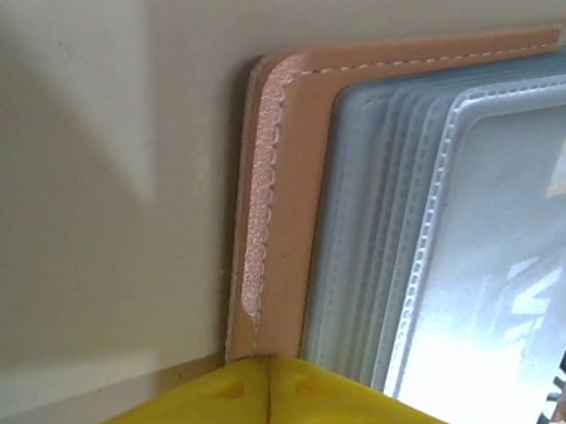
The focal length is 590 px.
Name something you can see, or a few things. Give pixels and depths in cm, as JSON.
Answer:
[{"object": "credit card", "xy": [514, 275], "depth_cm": 10.2}]

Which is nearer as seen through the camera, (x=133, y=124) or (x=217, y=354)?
(x=133, y=124)

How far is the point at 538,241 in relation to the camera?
0.330 feet

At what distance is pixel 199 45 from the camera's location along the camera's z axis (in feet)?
0.22

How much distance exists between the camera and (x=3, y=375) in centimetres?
7.5

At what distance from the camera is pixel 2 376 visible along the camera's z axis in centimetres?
7.5

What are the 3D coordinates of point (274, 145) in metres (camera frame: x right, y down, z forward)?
(-0.001, -0.009, 0.077)

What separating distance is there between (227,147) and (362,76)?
2.0 cm

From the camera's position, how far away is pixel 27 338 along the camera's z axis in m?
0.07

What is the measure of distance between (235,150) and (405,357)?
0.146 ft

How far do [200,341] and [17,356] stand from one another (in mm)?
27

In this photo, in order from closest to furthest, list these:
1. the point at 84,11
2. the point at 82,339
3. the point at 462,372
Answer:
the point at 84,11
the point at 82,339
the point at 462,372

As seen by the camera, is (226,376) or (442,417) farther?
(442,417)

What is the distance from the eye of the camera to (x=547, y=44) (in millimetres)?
98

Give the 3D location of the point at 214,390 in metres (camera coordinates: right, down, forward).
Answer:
(-0.009, 0.024, 0.081)

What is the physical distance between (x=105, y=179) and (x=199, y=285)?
24 millimetres

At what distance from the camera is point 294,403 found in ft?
0.25

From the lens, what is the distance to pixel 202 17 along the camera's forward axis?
67mm
